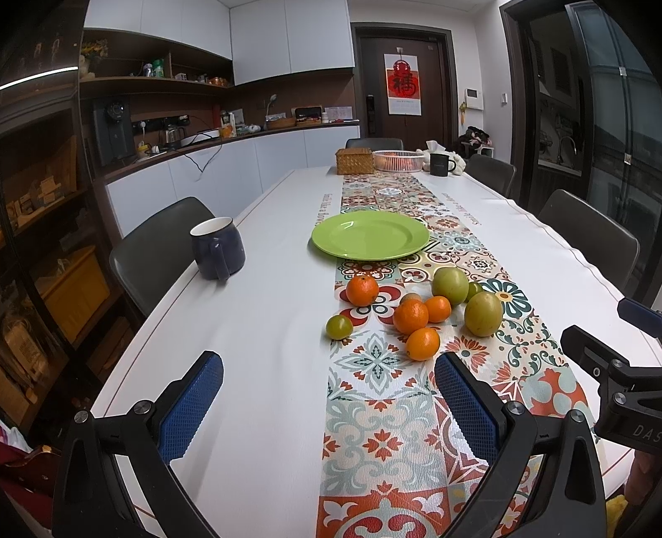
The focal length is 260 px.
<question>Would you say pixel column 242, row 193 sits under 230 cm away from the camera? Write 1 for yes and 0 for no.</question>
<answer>1</answer>
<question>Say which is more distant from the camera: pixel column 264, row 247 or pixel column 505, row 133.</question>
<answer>pixel column 505, row 133</answer>
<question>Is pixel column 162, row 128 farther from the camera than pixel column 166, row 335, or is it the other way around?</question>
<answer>pixel column 162, row 128</answer>
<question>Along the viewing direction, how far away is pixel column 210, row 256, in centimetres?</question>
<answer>36.6</answer>
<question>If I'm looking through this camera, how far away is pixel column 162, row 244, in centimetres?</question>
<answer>46.7</answer>
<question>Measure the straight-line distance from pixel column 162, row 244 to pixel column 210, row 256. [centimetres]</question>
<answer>20.6</answer>
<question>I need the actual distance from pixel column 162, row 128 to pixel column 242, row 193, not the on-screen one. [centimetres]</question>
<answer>79.0</answer>
